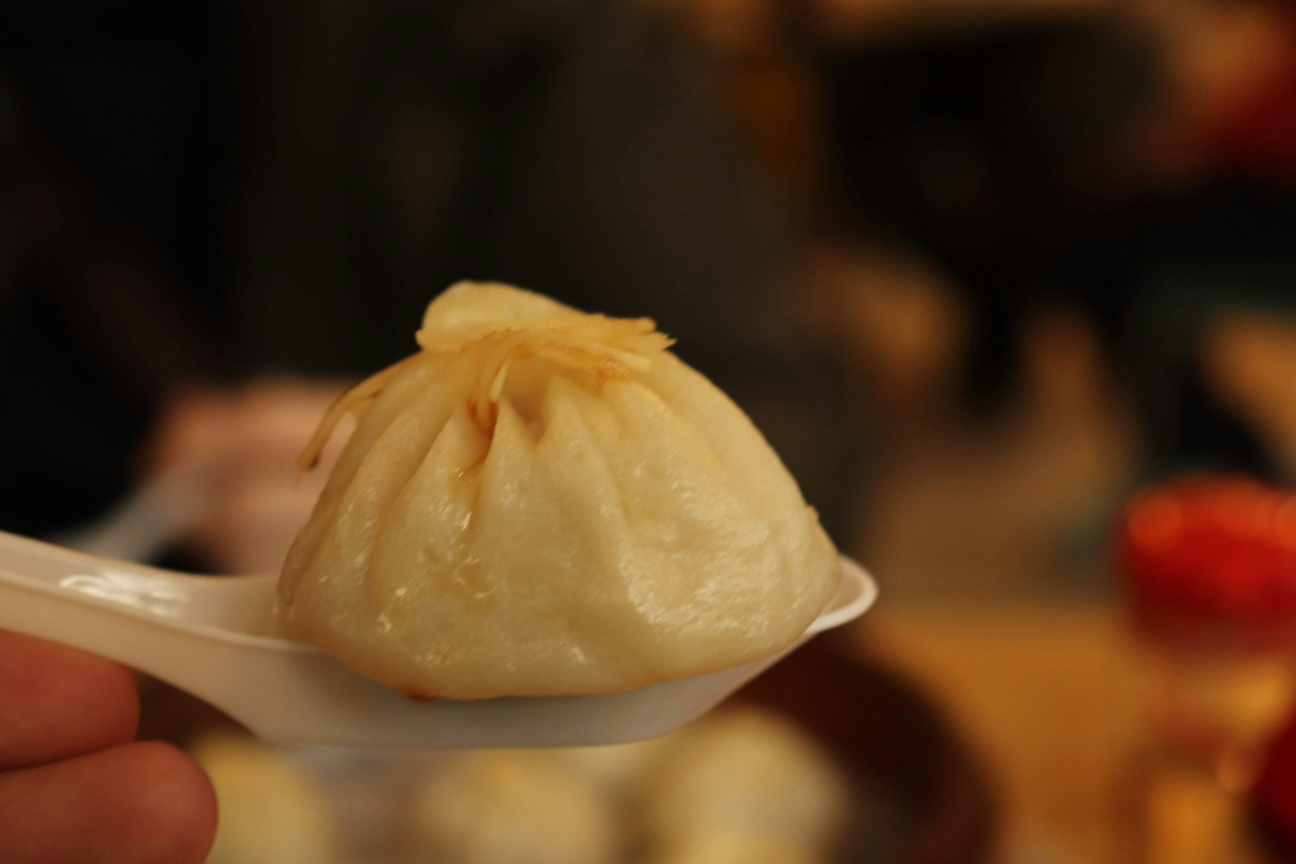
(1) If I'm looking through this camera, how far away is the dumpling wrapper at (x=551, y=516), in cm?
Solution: Around 13.6 centimeters.
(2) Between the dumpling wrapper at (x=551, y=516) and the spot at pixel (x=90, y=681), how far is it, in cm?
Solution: ~5.2 centimeters
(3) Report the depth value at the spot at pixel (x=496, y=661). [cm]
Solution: Looks like 13.1 centimeters.
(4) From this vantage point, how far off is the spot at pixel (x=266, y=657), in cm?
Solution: Close to 14.3 centimeters.
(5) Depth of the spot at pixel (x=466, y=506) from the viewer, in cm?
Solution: Its depth is about 13.7 centimeters.
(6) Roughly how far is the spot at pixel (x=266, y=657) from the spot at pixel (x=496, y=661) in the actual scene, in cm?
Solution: That's roughly 2.7 centimeters.
